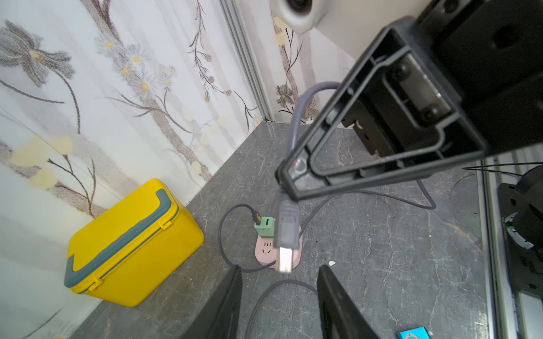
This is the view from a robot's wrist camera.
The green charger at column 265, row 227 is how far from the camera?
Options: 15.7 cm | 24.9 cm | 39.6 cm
39.6 cm

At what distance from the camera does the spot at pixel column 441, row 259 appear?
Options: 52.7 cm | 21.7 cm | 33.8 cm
33.8 cm

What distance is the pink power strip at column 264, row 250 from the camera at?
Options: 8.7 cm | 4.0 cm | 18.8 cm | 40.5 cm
40.5 cm

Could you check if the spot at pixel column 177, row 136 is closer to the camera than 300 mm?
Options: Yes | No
No

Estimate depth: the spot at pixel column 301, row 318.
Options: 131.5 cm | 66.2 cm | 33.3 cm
33.3 cm

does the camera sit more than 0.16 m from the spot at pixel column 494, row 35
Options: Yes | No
No

